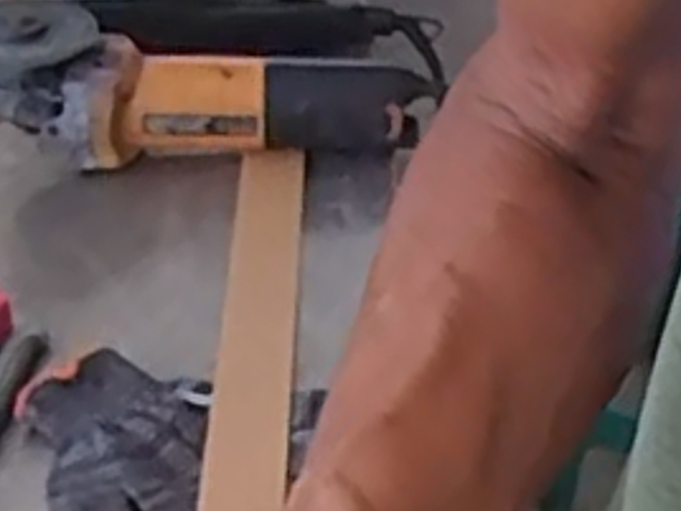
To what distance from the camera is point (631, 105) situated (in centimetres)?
41.2

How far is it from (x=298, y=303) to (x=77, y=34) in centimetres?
23.9

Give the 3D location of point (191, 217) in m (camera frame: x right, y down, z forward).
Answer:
(-0.091, -0.024, 0.901)

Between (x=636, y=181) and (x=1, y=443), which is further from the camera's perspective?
(x=1, y=443)

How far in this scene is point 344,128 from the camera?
922mm

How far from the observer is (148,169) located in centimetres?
93.8

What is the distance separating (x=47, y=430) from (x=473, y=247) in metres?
0.381

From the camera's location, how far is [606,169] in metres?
0.426

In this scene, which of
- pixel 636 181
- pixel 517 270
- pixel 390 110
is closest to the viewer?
pixel 517 270

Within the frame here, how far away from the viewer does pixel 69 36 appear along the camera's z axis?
2.950ft

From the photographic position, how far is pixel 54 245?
879mm

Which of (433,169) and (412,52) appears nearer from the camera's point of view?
(433,169)

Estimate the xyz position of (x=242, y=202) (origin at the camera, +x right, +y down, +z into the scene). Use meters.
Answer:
(-0.060, -0.033, 0.897)

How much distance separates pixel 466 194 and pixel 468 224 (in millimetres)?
14

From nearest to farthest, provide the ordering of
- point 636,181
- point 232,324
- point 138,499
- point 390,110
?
point 636,181 < point 138,499 < point 232,324 < point 390,110

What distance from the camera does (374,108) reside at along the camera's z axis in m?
0.916

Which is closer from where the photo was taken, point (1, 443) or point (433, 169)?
point (433, 169)

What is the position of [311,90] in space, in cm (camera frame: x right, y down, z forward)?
(-1.8, -10.4, 91.4)

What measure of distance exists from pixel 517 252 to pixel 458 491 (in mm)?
79

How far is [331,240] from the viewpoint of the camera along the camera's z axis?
0.862 metres

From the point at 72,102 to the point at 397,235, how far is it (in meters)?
0.521

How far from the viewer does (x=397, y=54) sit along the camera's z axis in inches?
42.12

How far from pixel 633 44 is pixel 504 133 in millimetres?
52
